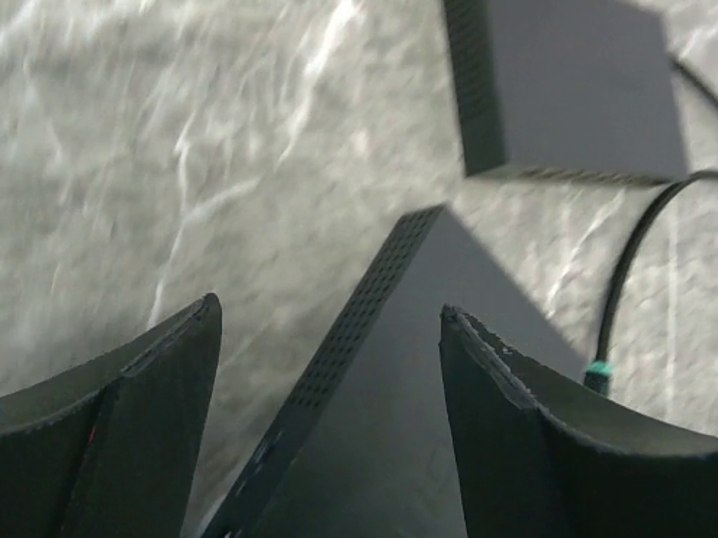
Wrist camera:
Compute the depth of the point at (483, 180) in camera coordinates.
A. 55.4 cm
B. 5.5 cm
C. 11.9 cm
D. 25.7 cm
D
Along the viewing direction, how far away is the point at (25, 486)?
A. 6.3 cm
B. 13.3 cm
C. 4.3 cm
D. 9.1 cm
A
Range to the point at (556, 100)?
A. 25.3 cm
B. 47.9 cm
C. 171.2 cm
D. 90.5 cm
A
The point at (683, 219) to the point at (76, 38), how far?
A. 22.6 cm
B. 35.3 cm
B
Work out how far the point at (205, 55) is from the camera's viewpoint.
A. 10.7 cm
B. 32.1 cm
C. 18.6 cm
C
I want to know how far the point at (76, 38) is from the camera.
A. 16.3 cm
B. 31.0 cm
A
